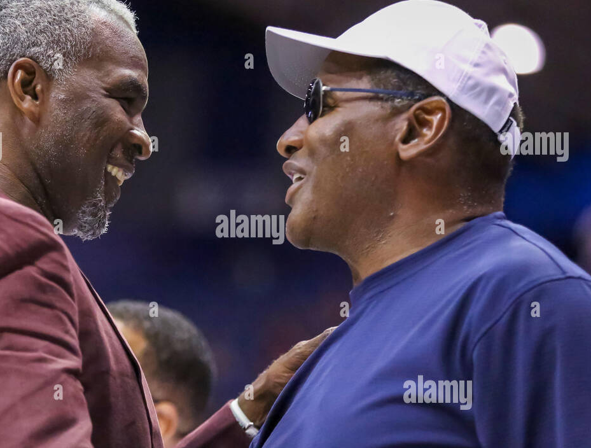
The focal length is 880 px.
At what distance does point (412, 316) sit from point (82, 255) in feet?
8.39

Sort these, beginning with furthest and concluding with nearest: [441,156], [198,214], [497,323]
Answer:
[198,214] → [441,156] → [497,323]

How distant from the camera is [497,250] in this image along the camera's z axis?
4.64 feet

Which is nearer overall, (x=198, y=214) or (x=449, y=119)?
(x=449, y=119)

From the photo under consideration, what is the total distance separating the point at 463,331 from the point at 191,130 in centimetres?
231

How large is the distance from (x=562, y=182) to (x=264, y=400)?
1977mm

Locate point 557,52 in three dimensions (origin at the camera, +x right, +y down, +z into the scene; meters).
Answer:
(0.89, -0.58, 3.07)

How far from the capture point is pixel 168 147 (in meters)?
3.47

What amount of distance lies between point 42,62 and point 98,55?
0.31 ft

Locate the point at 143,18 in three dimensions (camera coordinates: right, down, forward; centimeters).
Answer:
(-54, -72, 312)

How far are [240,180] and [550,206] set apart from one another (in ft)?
3.81

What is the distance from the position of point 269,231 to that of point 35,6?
2.19 meters

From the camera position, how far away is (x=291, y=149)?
5.86 ft

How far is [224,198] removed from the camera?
10.9ft

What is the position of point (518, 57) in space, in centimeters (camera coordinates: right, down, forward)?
(75, -56, 305)

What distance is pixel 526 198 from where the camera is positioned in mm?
3377

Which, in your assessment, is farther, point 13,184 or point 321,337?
point 321,337

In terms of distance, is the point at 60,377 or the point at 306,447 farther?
the point at 306,447

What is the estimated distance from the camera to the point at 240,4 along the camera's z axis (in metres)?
2.96

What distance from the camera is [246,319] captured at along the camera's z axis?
364cm

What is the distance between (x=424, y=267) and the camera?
1.54m

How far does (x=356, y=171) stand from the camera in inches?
64.5

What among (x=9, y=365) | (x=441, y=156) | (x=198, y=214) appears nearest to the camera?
(x=9, y=365)
